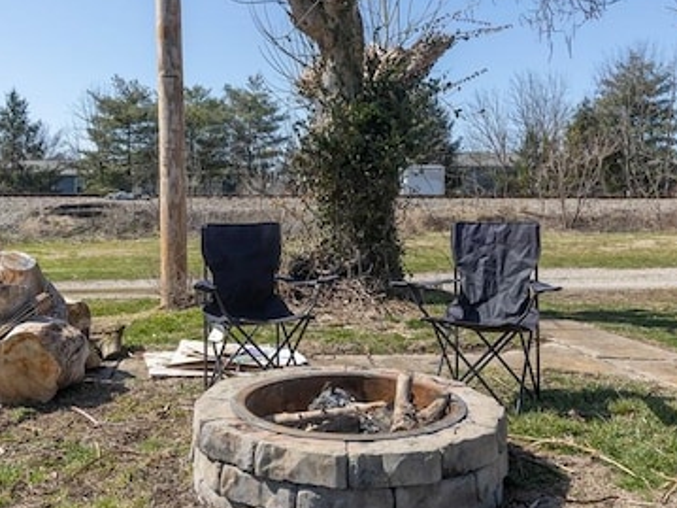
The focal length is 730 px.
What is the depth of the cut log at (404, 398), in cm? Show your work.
Opposite edges: (403, 372), (403, 430)
Actual size ≈ 25.2 cm
Size in pixels = 430 - 372 = 58 px
Depth = focal length × actual size / size in pixels = 730 × 25.2 / 58 = 317.2 cm
